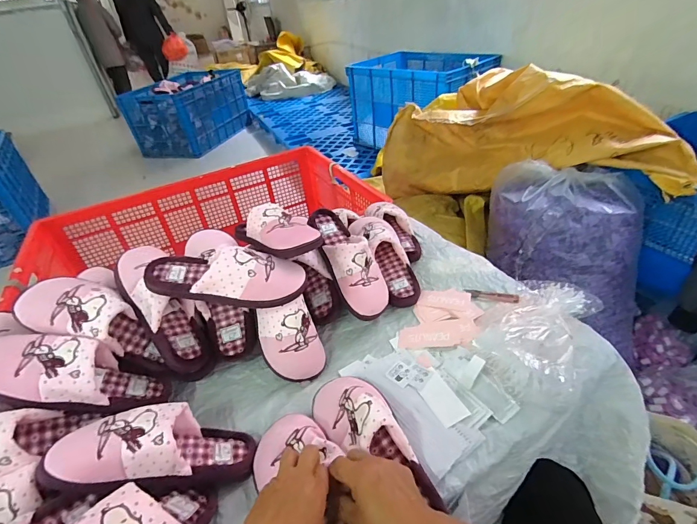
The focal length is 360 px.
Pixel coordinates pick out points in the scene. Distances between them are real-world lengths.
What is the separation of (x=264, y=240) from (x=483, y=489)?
19.54 inches

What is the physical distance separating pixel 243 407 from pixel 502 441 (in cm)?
39.4

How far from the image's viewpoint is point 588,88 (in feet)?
3.322

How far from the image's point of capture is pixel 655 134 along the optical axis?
0.965 m

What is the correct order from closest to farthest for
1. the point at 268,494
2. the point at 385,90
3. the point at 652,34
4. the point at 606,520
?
the point at 268,494
the point at 606,520
the point at 652,34
the point at 385,90

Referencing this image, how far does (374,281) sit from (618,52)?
1.589 m

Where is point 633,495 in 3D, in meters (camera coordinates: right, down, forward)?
(0.498, 0.406, 0.630)

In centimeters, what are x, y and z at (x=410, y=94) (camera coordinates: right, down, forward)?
(33.9, -91.7, 198.0)

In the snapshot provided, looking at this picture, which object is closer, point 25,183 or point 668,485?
point 668,485

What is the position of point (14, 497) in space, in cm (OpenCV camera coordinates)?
(-37.3, 26.3, 40.4)

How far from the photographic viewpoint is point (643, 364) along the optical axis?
1076 mm

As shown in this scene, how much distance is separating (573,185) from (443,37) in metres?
1.813

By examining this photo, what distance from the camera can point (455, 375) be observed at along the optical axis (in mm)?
564

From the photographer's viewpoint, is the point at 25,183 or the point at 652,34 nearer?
the point at 652,34

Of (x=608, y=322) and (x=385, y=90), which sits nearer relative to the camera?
(x=608, y=322)

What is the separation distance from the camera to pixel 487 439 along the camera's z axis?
50.0cm

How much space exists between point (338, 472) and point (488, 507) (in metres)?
0.248

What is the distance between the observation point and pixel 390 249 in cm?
78.5

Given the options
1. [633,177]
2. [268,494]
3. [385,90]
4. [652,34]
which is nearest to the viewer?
[268,494]

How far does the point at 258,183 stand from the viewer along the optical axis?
1488mm

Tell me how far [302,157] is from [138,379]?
113.8cm

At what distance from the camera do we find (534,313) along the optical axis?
0.611 metres

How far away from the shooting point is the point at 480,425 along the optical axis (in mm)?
509
